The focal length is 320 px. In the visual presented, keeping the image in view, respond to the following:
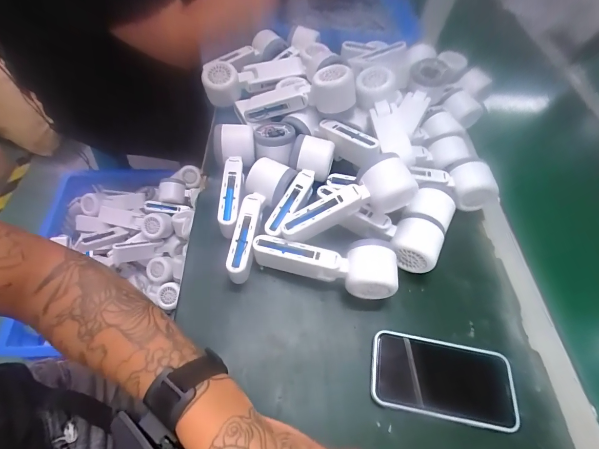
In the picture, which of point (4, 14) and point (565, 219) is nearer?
point (4, 14)

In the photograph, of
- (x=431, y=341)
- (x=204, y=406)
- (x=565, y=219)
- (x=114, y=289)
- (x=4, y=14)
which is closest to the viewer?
(x=204, y=406)

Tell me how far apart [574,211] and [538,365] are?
3.200 ft

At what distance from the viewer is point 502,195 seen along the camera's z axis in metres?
1.078

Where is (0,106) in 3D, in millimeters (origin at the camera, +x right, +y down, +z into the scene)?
(-1105, -434, 1173)

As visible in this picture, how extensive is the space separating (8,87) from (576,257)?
6.968ft

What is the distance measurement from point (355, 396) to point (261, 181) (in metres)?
0.278

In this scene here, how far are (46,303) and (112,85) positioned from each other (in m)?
0.503

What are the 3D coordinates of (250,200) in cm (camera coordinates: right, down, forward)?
(-6.0, -2.9, 38.6)

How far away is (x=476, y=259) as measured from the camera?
1.370ft

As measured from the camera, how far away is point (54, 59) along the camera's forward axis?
0.643 meters

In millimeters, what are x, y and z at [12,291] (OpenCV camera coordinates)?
(-246, 57, 272)

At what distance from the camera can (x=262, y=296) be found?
370mm

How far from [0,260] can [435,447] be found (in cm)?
42.7

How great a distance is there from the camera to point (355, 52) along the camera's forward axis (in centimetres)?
50.8

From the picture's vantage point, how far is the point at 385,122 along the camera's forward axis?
43.4 centimetres

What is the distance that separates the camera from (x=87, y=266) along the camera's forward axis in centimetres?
30.9

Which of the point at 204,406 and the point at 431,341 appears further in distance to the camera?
the point at 431,341

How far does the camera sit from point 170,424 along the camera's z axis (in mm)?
242

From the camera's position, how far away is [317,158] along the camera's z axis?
42.3 centimetres

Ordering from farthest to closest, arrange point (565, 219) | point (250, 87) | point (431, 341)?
point (565, 219), point (250, 87), point (431, 341)

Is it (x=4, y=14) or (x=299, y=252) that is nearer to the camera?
(x=299, y=252)

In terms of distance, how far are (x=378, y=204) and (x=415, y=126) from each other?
0.536 ft
